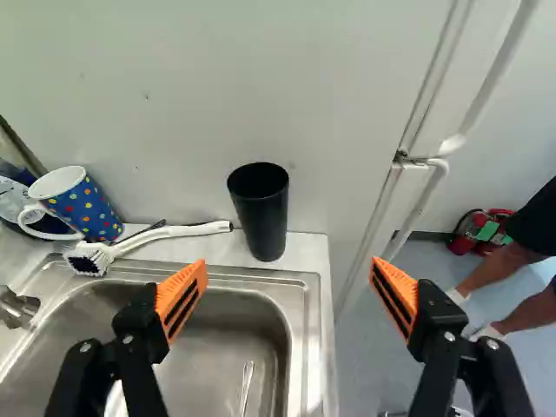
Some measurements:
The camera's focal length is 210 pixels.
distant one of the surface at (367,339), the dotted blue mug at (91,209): The surface at (367,339)
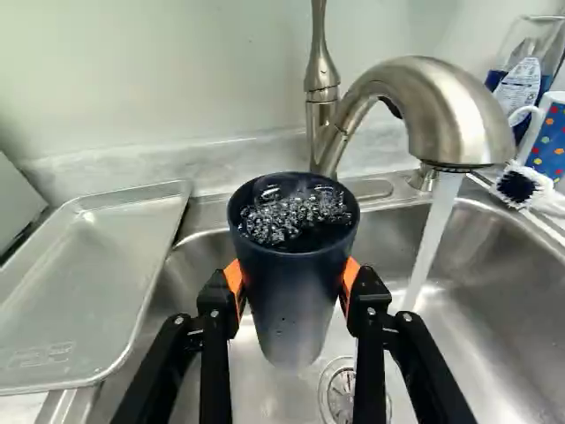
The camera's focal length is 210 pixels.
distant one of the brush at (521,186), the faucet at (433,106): The brush
